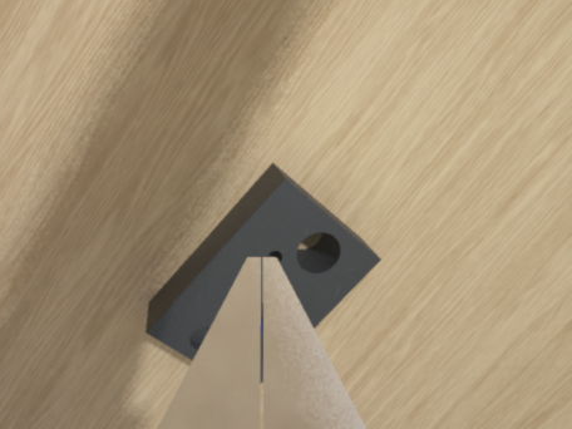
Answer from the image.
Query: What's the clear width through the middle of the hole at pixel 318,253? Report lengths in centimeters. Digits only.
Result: 3
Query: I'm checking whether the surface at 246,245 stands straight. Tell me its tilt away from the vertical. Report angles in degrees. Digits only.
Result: 90
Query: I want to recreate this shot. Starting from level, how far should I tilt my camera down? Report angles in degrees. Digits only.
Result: 64
